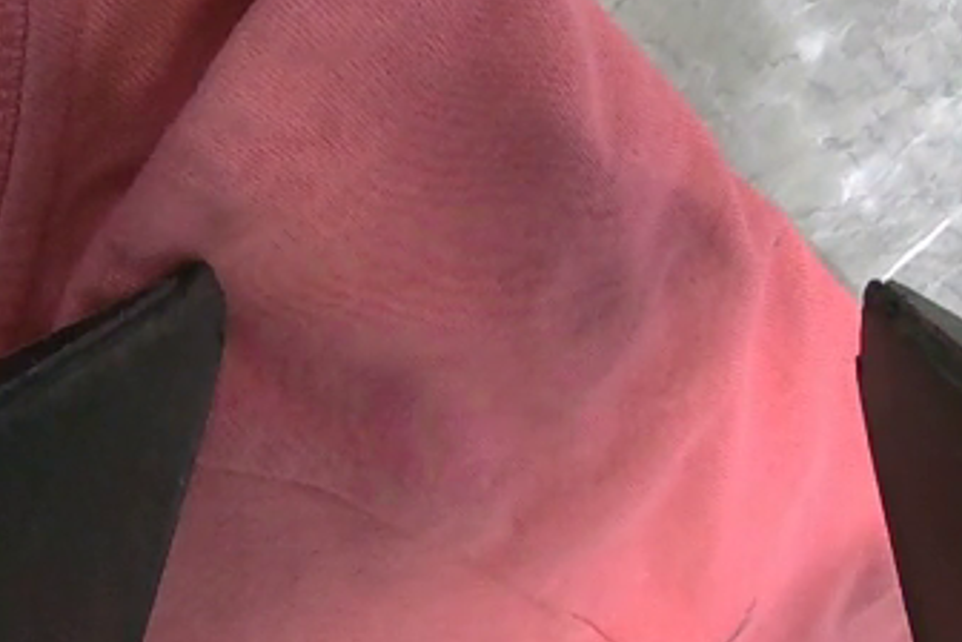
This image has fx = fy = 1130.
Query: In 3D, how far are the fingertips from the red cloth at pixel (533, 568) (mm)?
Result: 78 mm
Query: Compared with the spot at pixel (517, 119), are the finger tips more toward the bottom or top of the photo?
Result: bottom
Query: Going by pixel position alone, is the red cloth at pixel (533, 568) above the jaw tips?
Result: no
